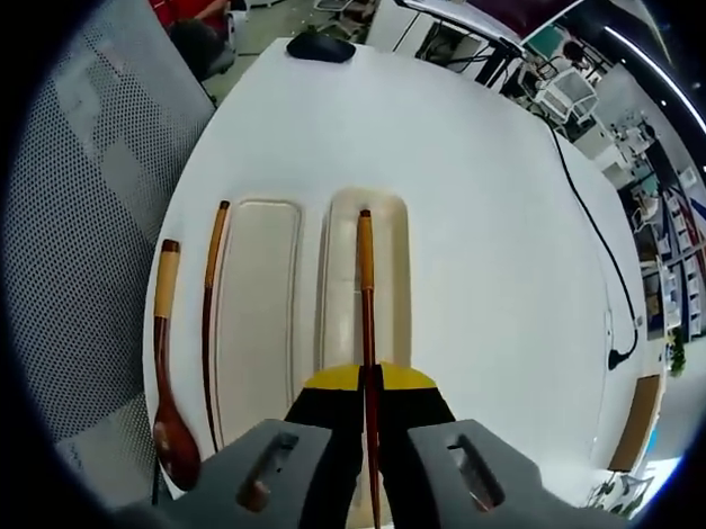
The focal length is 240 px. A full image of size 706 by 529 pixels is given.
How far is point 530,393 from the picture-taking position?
0.522 ft

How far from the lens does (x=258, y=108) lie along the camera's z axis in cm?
19.4

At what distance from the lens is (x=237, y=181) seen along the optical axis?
0.166m

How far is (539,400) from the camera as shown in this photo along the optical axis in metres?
0.158

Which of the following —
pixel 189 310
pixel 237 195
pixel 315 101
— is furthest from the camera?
pixel 315 101

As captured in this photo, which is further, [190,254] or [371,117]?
[371,117]

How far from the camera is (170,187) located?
16.0 cm

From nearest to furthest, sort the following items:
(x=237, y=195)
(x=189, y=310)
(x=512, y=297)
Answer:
(x=189, y=310)
(x=237, y=195)
(x=512, y=297)

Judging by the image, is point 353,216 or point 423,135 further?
point 423,135

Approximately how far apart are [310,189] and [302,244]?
0.152ft

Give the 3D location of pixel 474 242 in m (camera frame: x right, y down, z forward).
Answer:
(0.107, -0.019, 0.191)

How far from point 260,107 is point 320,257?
0.178 meters

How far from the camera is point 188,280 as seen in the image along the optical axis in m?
0.138

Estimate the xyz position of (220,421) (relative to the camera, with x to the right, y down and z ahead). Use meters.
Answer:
(-0.089, 0.104, 0.114)

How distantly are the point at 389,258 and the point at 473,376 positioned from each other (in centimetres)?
11.6

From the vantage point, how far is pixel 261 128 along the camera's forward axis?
186mm

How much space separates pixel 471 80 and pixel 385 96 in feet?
0.860

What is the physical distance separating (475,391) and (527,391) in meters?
0.073

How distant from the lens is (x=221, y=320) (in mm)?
135

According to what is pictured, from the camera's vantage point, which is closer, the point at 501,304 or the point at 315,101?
the point at 501,304

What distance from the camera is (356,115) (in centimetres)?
21.2

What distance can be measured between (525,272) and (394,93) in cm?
25.8

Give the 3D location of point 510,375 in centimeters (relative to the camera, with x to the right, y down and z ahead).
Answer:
(13.8, 10.0, 16.1)
